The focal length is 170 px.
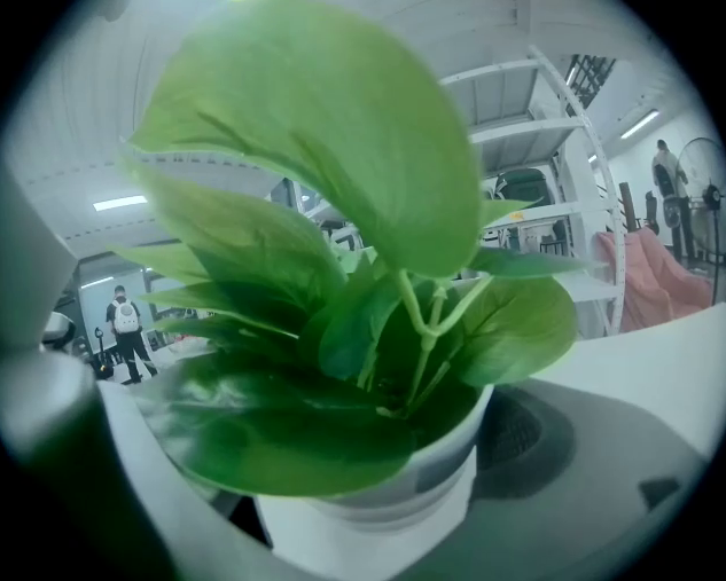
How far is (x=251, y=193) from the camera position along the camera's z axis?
2566mm

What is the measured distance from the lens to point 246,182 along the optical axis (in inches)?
87.47

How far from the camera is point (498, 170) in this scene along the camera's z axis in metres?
0.911

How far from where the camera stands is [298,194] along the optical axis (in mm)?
1278
